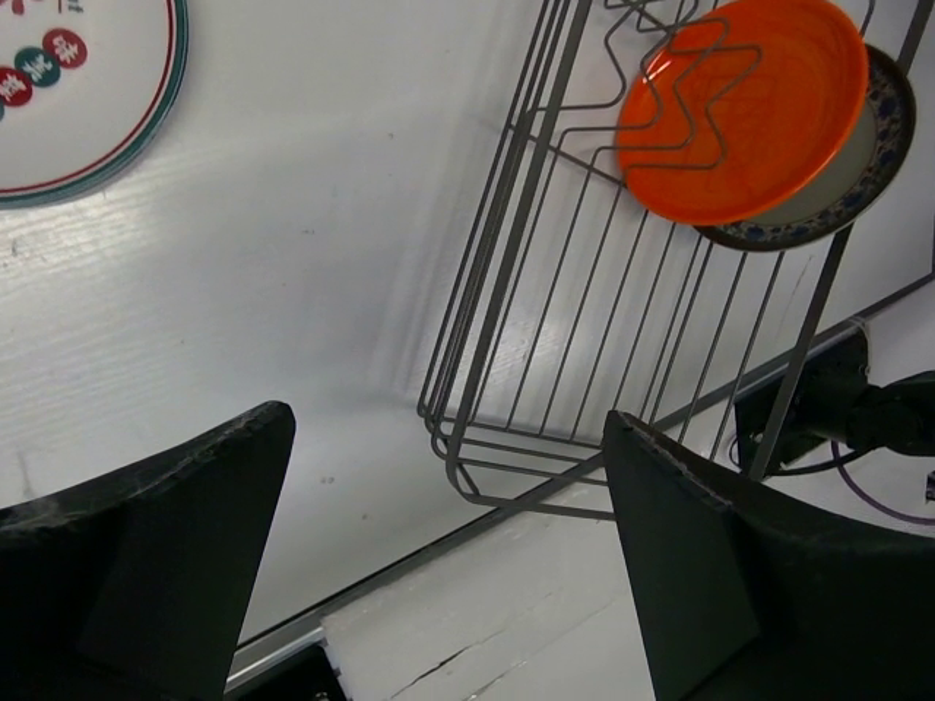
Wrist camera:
How far in front of the end effector tip, along its axis, is the white plate at [82, 95]? Reply in plain English. The along-axis distance from the fingertips to the white plate at [82, 95] works out to 17.8cm.
By how much, and which way, is the white plate at [82, 95] off to the side of the gripper? Reply in plain English. The sideways correction needed to align the end effector with the white plate at [82, 95] is 17.5cm to the left.
